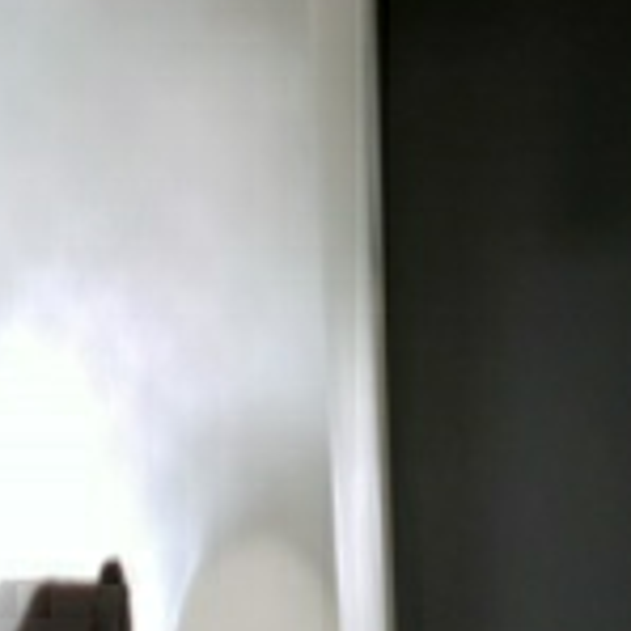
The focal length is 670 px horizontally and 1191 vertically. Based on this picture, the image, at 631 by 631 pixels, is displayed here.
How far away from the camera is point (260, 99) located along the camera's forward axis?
10.4cm

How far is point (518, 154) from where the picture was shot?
4.15 inches

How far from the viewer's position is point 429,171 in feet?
0.351

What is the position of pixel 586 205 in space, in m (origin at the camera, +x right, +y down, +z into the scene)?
(0.044, -0.010, 0.106)

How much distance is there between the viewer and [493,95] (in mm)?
103

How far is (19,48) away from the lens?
104 mm

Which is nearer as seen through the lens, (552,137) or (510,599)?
(552,137)

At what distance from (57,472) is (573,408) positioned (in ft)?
0.301

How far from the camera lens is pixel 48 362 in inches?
4.68

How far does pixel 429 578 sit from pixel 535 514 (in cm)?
2.1

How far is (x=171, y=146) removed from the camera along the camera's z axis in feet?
0.349

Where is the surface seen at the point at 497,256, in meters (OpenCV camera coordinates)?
(0.030, -0.006, 0.110)

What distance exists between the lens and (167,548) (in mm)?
126

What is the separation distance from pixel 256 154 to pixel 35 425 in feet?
0.163

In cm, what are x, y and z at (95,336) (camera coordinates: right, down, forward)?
(-3.7, 0.2, 11.6)

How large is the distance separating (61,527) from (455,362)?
7.3 cm

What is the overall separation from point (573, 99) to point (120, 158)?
0.235 feet

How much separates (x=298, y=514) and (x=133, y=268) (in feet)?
0.123

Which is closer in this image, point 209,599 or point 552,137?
point 552,137

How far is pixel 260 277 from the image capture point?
11.1 centimetres
